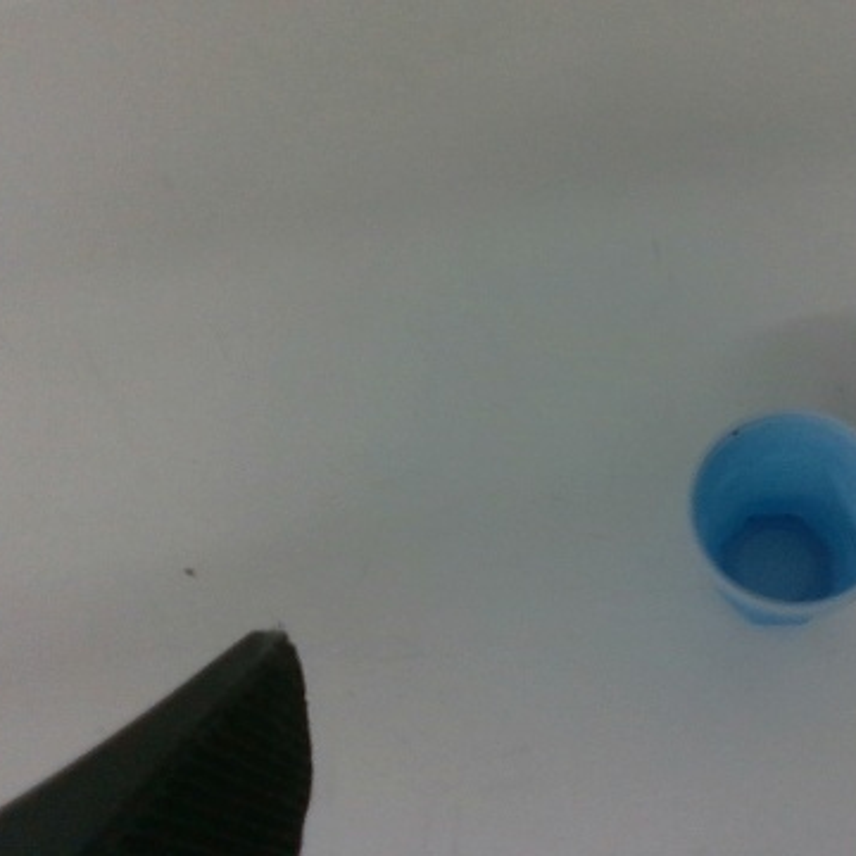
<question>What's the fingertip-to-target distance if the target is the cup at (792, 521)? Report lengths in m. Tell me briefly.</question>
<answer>About 0.321 m.</answer>
